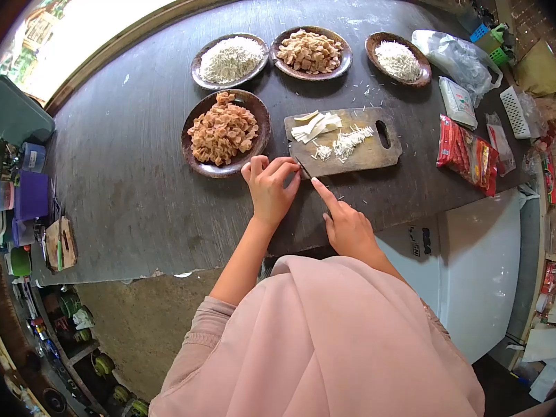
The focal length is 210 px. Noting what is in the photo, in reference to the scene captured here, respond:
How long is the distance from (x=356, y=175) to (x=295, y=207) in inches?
5.62

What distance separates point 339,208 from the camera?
0.336 meters

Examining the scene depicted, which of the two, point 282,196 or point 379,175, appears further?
point 379,175

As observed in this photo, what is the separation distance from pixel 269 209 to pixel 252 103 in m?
0.222

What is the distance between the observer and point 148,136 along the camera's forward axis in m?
0.435

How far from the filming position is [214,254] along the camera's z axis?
16.77 inches

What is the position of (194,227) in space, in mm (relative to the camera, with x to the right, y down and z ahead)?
(-178, 40, 429)

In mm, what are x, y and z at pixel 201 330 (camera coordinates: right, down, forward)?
(-121, 188, 278)

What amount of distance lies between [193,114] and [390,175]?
0.440 meters

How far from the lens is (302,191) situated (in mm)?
413

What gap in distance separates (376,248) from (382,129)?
0.264m

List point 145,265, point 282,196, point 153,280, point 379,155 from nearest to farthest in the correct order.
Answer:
point 282,196, point 379,155, point 145,265, point 153,280

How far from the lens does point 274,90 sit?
0.416 metres

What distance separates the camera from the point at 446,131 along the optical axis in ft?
1.256

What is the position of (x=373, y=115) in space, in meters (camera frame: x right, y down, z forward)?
(0.199, -0.199, 0.389)

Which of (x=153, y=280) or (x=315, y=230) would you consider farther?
(x=153, y=280)

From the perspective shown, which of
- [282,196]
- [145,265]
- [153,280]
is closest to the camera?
[282,196]

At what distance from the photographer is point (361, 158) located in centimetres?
39.2

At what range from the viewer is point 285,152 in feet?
1.361

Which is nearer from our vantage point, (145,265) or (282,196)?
(282,196)

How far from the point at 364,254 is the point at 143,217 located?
0.474 m

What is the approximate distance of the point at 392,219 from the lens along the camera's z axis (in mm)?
407

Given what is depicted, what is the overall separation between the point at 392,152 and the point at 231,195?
0.344 m
